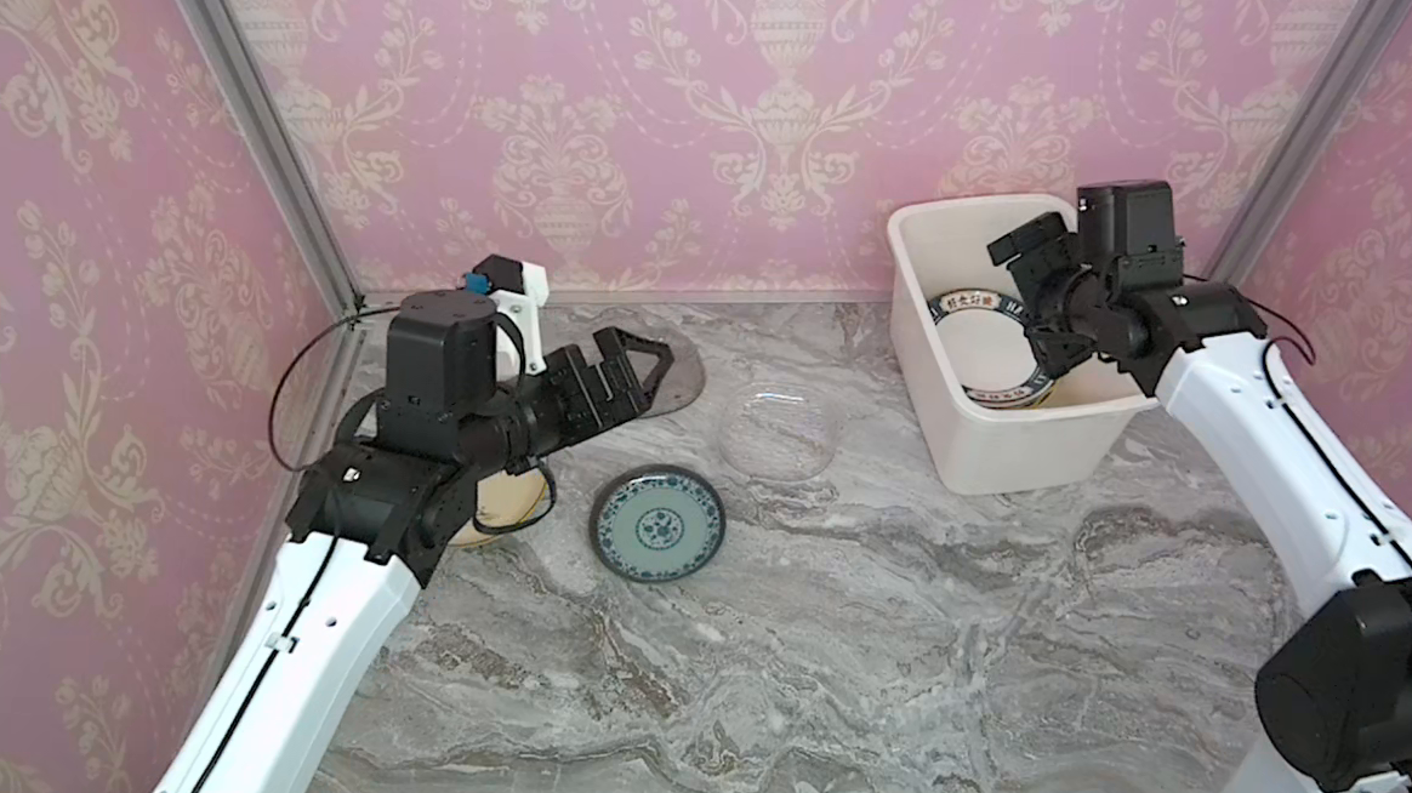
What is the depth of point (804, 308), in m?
1.232
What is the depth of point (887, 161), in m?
1.103
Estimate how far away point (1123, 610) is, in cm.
94.9
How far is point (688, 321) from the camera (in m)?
1.217
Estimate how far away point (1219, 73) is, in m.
1.013
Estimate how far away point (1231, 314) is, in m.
0.595
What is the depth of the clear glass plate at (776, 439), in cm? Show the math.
True size ~ 12.9 cm
Endpoints: (740, 403), (813, 475)
Apparent size = sqrt((813 - 740)**2 + (475 - 403)**2) = 103 px
Focal length ~ 900 px
Depth = focal length * true size / apparent size = 900 * 12.9 / 103 = 112.7 cm
